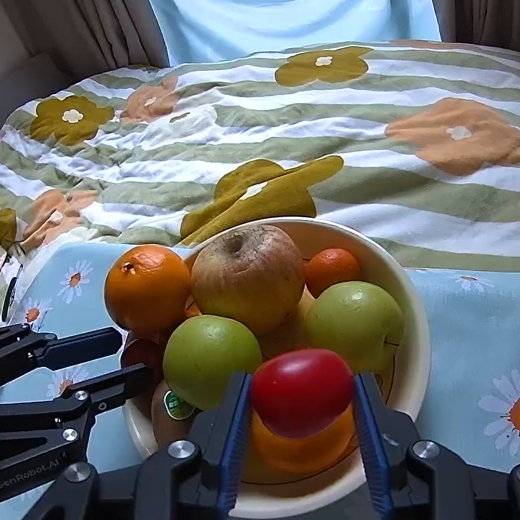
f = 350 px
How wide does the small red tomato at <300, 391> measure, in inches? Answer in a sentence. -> A gripper closing on the small red tomato at <300, 391> needs an opening of about 1.3in.
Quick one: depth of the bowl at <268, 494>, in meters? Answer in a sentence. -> The distance from the camera to the bowl at <268, 494> is 0.173m.
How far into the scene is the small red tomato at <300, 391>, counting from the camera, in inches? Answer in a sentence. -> The z-distance from the camera to the small red tomato at <300, 391> is 4.2in.
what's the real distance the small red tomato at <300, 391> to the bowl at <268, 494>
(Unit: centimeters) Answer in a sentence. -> Going straight from the small red tomato at <300, 391> to the bowl at <268, 494> covers 10.5cm.
